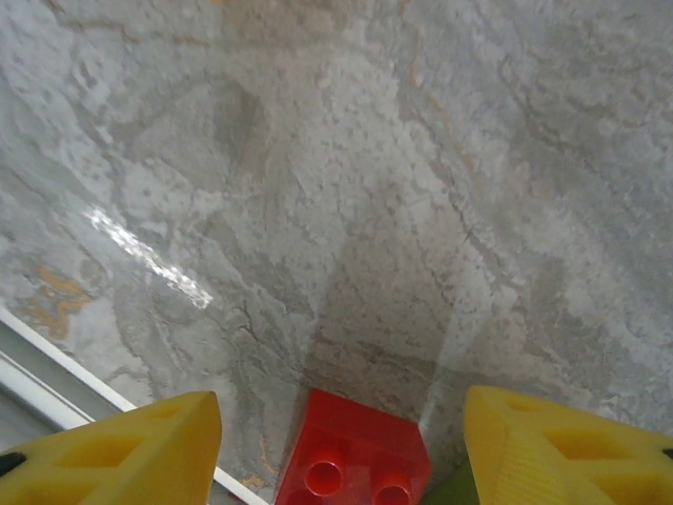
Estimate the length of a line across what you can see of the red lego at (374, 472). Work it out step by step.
True size ≈ 3.1 cm
Edges: (294, 446), (424, 488)
Size in the image = √((424 − 294)² + (488 − 446)²) = 137 px
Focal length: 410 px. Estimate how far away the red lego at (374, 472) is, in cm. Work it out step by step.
Distance = focal length × true size ÷ size in the image = 410 × 3.1 ÷ 137 = 9.3 cm
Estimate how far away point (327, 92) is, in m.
0.104
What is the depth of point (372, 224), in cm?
10.8
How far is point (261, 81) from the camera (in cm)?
10.4
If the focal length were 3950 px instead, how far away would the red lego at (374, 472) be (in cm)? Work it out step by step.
Distance = focal length × true size ÷ size in the image = 3950 × 3.1 ÷ 137 = 89.4 cm
